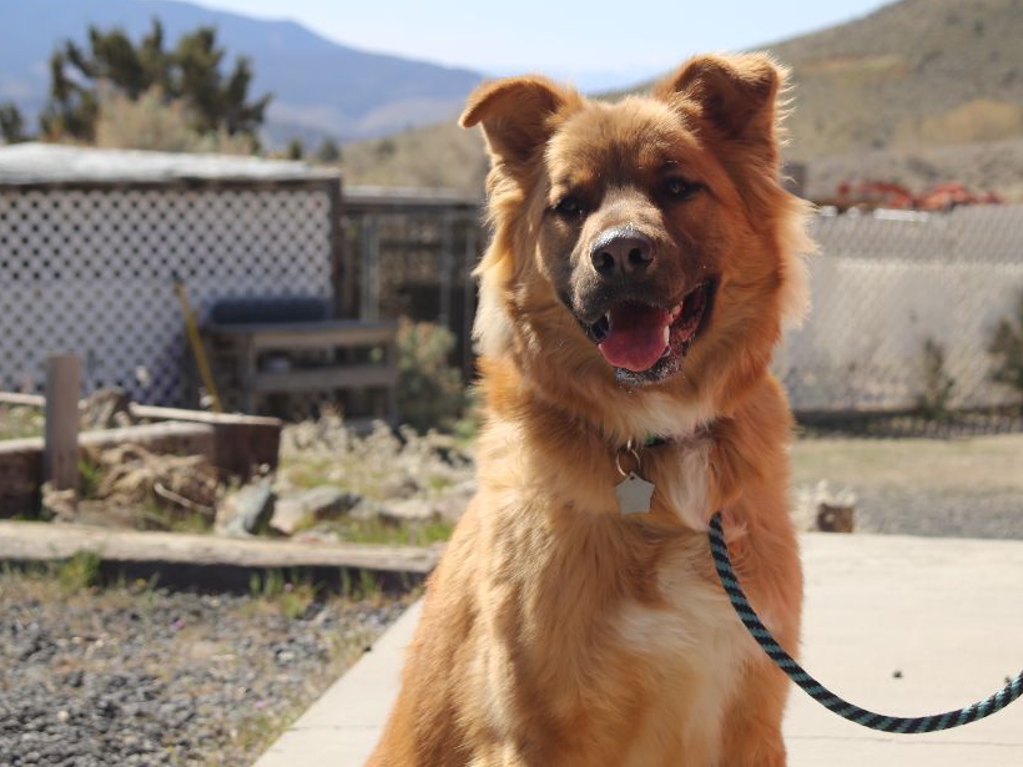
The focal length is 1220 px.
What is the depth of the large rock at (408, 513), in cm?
682.8
